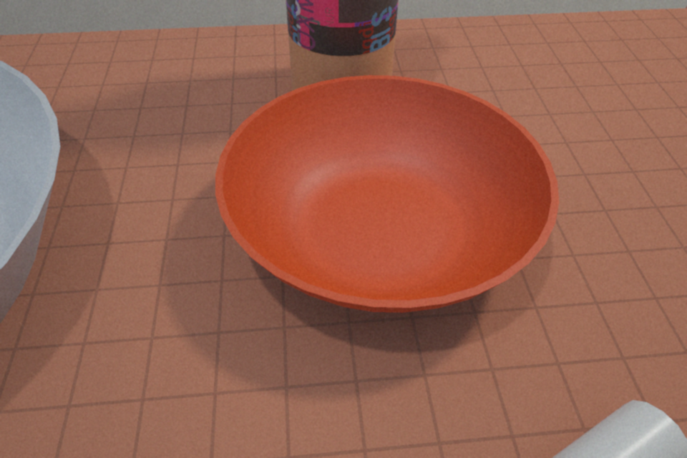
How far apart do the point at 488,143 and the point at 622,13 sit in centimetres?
22.9

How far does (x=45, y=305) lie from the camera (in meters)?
0.236

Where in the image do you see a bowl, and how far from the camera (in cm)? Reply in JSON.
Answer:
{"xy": [386, 192], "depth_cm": 27.8}

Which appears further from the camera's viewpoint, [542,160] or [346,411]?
[542,160]

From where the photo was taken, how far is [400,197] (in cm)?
27.6

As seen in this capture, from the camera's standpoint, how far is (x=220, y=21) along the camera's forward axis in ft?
2.461

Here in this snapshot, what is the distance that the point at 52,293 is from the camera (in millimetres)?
240

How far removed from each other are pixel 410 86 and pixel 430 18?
0.147 m

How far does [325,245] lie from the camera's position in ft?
0.836

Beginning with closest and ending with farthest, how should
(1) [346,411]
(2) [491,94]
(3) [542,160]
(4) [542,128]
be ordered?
(1) [346,411], (3) [542,160], (4) [542,128], (2) [491,94]

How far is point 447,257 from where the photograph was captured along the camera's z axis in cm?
25.0

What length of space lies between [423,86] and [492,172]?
57 mm

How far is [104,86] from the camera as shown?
0.345 meters

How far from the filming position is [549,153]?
0.306 metres

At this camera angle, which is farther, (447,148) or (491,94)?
(491,94)

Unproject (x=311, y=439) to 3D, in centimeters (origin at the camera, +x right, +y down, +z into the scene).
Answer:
(-1.1, 7.4, 19.9)

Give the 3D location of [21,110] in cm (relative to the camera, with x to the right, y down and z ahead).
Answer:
(-15.5, -5.7, 27.2)

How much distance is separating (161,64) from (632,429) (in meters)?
0.324
